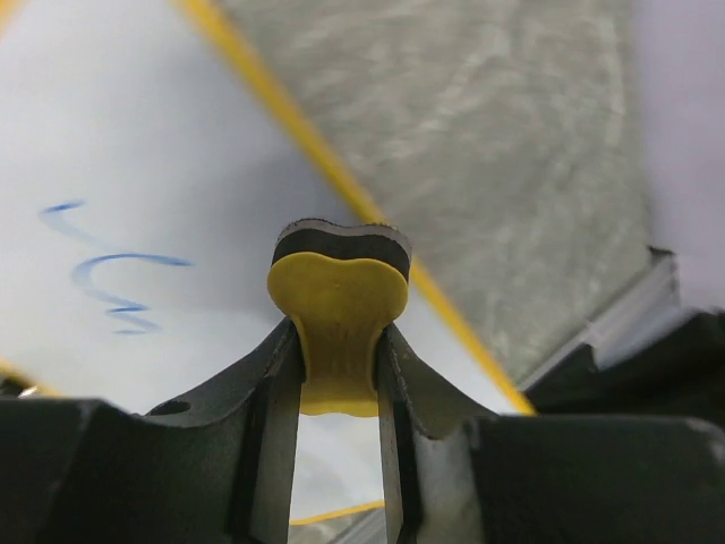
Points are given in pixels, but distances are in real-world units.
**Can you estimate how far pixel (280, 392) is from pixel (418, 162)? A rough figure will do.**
11 inches.

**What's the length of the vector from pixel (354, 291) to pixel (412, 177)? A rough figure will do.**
10 inches.

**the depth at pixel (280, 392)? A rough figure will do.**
4 inches.

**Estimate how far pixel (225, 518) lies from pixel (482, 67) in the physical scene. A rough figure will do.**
15 inches.

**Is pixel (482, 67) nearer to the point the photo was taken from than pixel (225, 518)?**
No.

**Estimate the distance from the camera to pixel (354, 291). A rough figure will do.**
5 inches.

